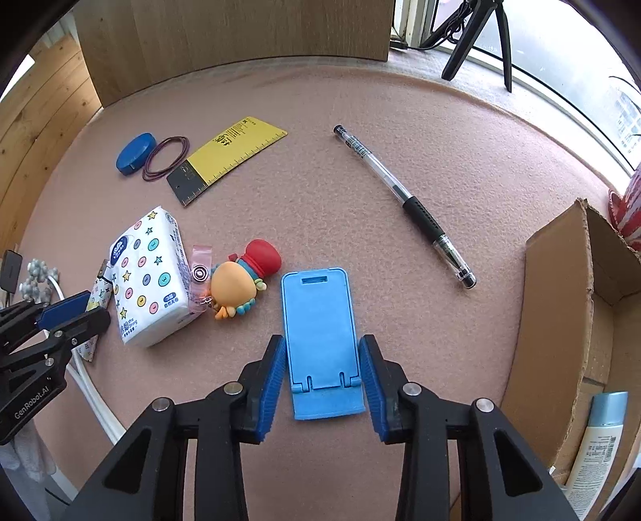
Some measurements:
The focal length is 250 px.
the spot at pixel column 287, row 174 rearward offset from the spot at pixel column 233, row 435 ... 10 centimeters
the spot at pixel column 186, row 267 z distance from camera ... 13 centimeters
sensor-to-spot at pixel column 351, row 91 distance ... 19 centimeters
